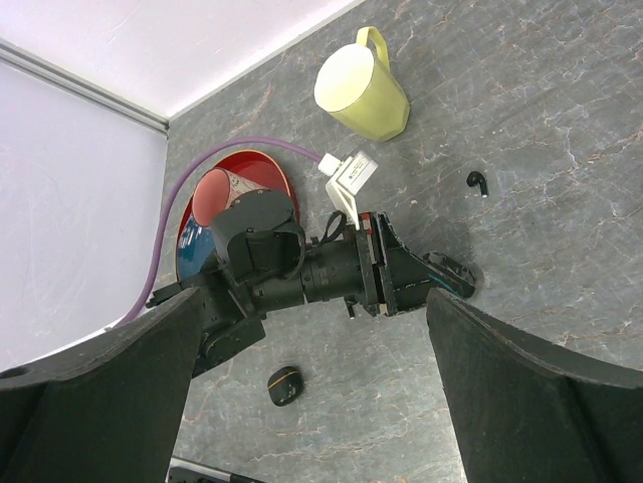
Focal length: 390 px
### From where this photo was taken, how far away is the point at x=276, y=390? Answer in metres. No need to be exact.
0.53 meters.

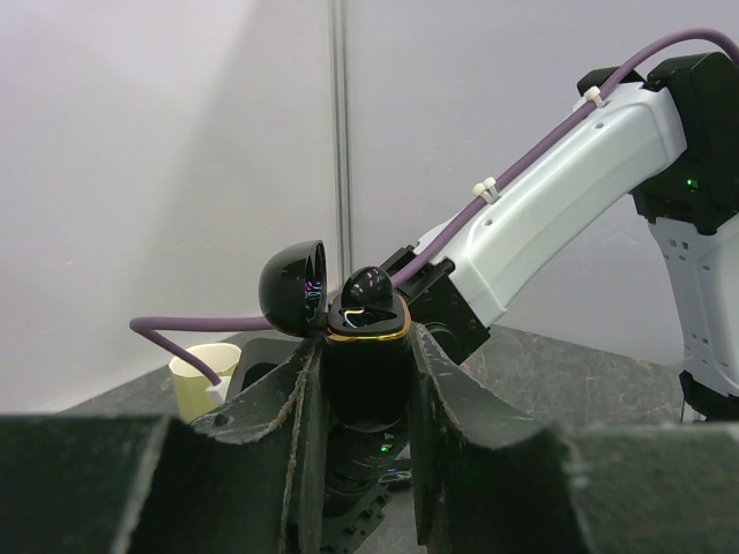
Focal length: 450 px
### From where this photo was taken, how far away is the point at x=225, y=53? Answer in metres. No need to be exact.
0.77 meters.

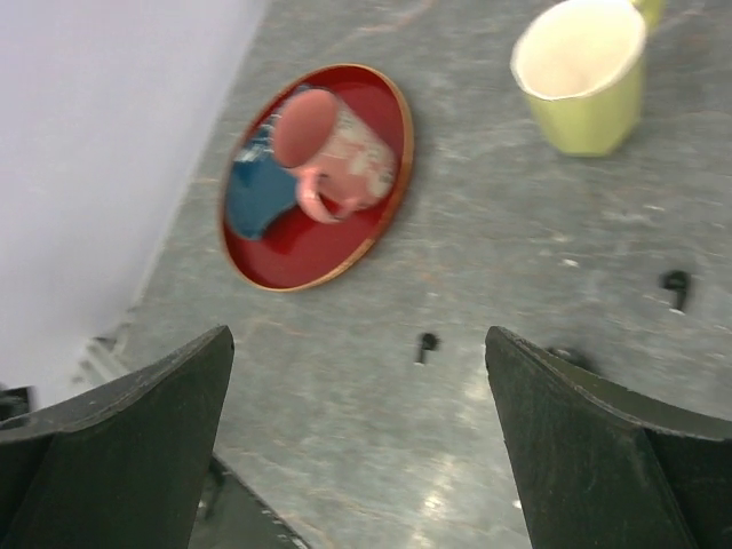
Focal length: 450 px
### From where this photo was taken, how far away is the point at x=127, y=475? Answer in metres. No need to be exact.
0.08 meters.

